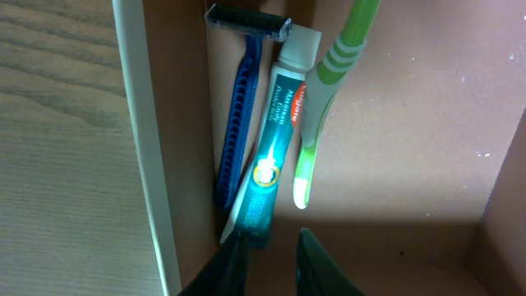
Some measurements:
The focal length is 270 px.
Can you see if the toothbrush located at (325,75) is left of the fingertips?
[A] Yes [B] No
[B]
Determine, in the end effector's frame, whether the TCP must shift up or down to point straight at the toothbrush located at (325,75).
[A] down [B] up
[B]
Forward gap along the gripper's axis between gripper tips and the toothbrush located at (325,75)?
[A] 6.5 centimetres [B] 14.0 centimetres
[A]
